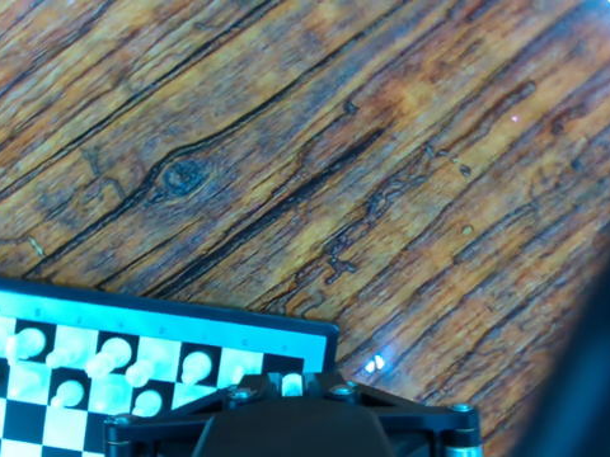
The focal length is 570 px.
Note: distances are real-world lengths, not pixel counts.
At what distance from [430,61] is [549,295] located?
14.8 cm

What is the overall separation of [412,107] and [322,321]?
132 mm

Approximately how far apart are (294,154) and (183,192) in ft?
0.218

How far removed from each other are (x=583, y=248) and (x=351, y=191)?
13.5 cm

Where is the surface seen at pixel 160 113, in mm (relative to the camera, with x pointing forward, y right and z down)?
(324, -81, -65)

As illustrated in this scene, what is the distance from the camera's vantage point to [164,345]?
12.28 inches

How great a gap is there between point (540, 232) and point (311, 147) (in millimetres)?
138

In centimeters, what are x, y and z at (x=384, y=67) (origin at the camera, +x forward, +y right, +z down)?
(32.4, 4.4, -9.0)

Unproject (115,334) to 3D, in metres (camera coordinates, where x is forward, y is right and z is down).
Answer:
(0.311, -0.104, 0.058)

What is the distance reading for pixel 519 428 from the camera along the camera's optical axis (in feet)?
1.085

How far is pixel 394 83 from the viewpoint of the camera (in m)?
0.325

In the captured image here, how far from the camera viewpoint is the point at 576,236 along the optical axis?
328mm

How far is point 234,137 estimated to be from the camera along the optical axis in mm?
325

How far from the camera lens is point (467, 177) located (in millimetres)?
326

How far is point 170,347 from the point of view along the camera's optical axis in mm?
312

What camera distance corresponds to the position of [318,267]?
328 mm

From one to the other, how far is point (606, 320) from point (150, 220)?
26.5cm

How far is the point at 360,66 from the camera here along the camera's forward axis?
1.064 feet
